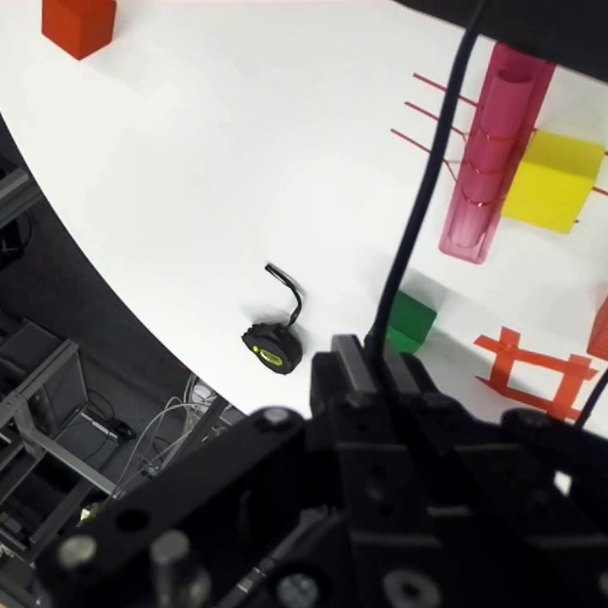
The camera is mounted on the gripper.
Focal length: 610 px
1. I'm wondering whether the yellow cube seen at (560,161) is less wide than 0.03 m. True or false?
false
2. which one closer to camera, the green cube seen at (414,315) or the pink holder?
the pink holder
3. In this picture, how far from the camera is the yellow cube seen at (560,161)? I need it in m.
0.444 m
